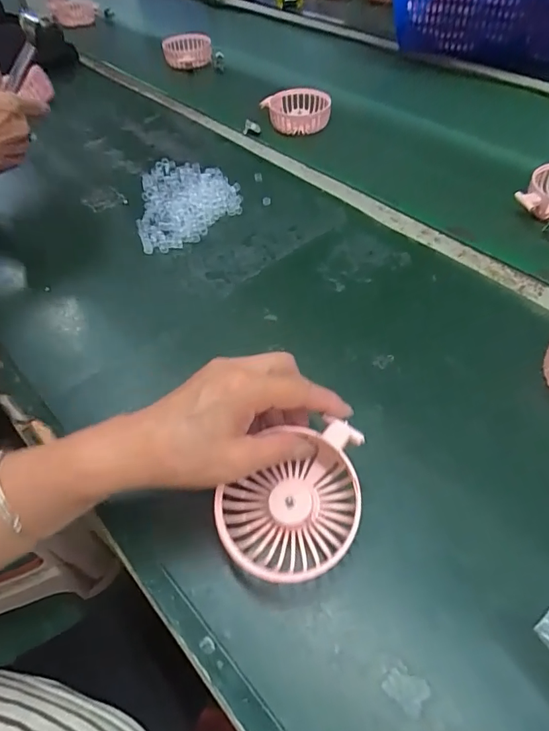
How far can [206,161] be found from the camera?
2.073ft

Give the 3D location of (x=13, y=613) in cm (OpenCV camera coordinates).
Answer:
(-49.7, 47.3, 87.3)

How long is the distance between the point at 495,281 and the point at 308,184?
0.256m

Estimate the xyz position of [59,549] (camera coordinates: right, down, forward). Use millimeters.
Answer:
(-404, 345, 860)

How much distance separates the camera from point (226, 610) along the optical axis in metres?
0.281

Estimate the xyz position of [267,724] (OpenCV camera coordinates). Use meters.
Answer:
(-0.004, 0.193, 0.246)

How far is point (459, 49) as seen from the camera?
832mm

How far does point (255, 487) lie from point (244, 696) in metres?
0.116

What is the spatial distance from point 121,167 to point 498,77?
0.688 metres

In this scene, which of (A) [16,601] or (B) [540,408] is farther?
(A) [16,601]

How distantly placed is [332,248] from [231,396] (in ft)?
0.936

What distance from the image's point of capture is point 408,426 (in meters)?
0.355

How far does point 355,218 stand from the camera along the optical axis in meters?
0.529

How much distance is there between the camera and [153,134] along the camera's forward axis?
2.189 ft

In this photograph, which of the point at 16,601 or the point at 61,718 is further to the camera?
the point at 16,601

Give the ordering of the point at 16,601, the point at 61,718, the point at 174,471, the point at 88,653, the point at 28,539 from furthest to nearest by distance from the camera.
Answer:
1. the point at 16,601
2. the point at 88,653
3. the point at 61,718
4. the point at 28,539
5. the point at 174,471

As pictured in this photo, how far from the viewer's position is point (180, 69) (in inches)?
36.06

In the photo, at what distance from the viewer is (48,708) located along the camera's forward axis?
0.318m

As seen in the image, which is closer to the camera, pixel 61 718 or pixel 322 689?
pixel 322 689

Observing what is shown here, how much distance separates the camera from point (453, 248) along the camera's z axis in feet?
1.588

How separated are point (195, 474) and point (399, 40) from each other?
94.8 cm

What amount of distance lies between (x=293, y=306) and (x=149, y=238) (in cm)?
19.8

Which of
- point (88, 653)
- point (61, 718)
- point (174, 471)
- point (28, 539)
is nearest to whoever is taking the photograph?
point (174, 471)
